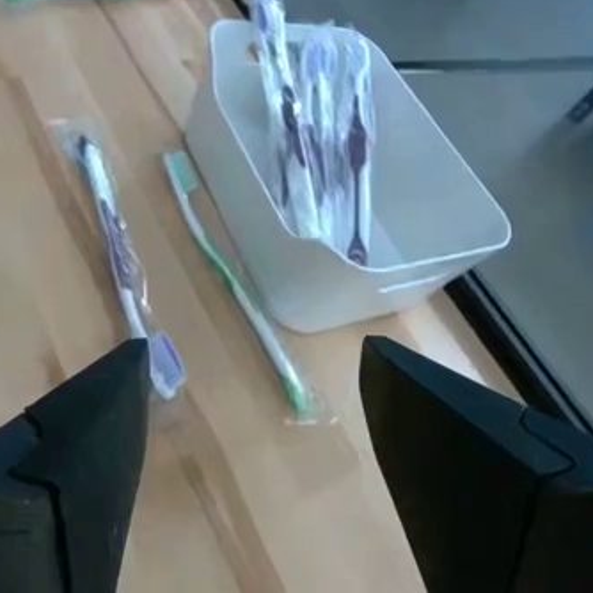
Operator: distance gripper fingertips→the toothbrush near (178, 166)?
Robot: 28.6 centimetres.
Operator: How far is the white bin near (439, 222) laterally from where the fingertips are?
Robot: Right by 13.8 centimetres.
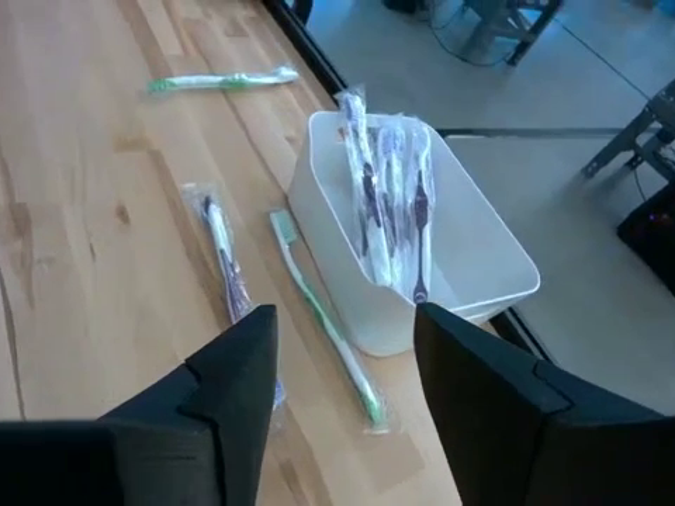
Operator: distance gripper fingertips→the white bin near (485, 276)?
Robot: 30.7 centimetres.
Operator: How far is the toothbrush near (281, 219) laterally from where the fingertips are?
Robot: Left by 3.7 centimetres.
